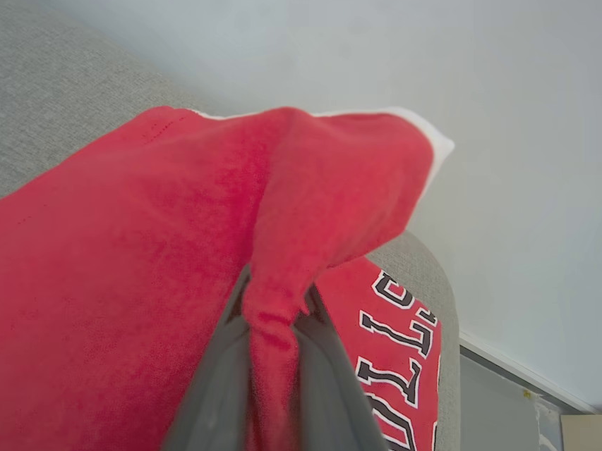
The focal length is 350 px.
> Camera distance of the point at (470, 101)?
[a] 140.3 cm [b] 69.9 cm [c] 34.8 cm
c
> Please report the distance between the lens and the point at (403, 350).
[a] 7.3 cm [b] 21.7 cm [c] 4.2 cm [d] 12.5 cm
b
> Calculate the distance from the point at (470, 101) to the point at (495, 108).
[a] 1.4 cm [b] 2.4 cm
b
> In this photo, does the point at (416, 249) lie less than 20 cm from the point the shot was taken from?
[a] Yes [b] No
b
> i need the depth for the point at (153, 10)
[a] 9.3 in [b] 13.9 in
b
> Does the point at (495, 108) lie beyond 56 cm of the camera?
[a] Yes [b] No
b
